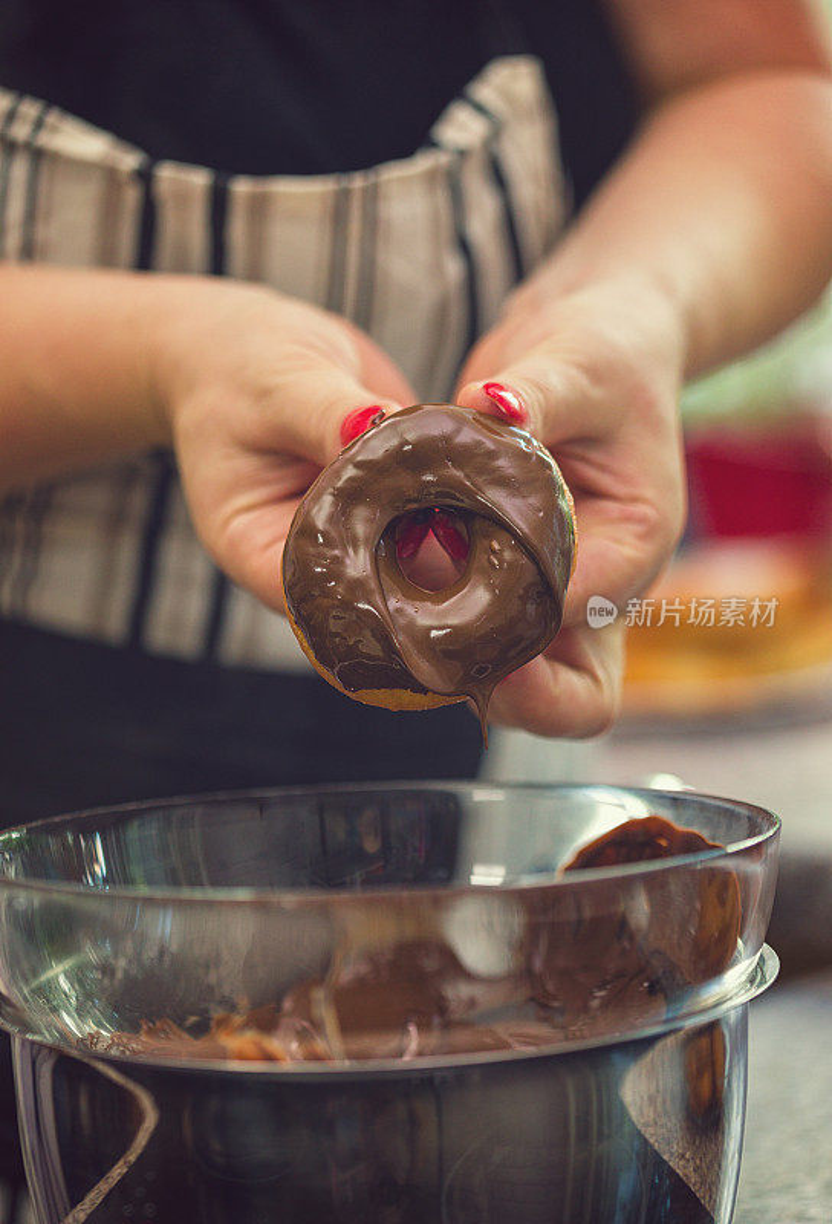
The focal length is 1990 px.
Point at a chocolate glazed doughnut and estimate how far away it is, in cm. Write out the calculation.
Pixel: (415, 618)
Endpoints: (341, 689), (519, 429)
Span in the image = sqrt((519 - 341)^2 + (689 - 429)^2) = 315 px
Real span ≈ 8.3 cm
Distance = focal length * real span / span in the image = 1990 * 8.3 / 315 = 52.4 cm
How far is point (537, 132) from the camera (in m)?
0.784
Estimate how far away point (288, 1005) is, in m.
0.471
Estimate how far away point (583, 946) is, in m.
0.460
